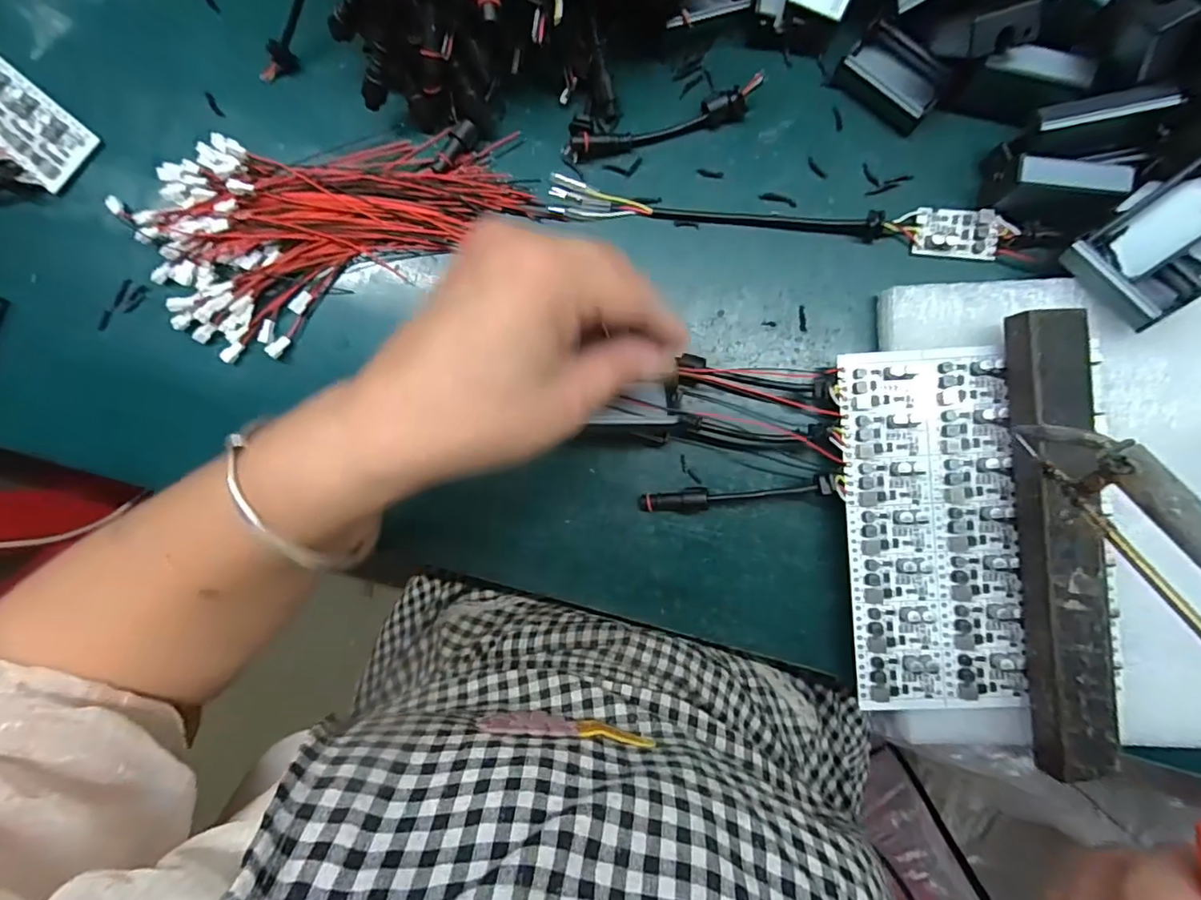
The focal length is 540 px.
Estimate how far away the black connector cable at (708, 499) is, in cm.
27.6
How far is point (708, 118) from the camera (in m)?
0.278
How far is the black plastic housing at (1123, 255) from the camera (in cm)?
24.3
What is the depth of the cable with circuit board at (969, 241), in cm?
28.0
